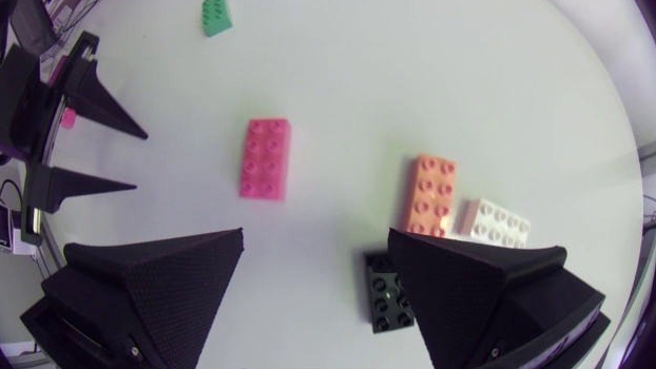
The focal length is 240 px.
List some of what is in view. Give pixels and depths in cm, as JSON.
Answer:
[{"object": "orange brick", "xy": [432, 194], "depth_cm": 16.0}, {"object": "white brick", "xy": [496, 225], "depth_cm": 15.3}, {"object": "black brick", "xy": [390, 294], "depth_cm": 15.2}]

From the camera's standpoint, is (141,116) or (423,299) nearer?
(423,299)

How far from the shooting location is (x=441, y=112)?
0.621 ft

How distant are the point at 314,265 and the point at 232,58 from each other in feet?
0.703

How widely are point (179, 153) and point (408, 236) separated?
0.209m

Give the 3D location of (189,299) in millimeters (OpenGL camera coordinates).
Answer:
(-45, -38, -62)

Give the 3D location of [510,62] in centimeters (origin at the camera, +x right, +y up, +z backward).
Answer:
(21.9, 14.0, -19.5)

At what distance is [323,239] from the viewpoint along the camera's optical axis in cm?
17.9

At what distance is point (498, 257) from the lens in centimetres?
5.2

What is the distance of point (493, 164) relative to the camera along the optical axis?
18.0 centimetres

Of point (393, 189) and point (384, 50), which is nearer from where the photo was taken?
point (393, 189)

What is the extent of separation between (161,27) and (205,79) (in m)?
0.171

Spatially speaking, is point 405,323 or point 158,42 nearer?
point 405,323

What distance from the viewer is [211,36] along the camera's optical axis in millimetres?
218

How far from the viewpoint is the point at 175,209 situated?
0.189 m

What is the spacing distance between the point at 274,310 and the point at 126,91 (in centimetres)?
32.4

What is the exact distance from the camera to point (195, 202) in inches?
7.44

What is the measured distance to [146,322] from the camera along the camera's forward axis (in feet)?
0.132
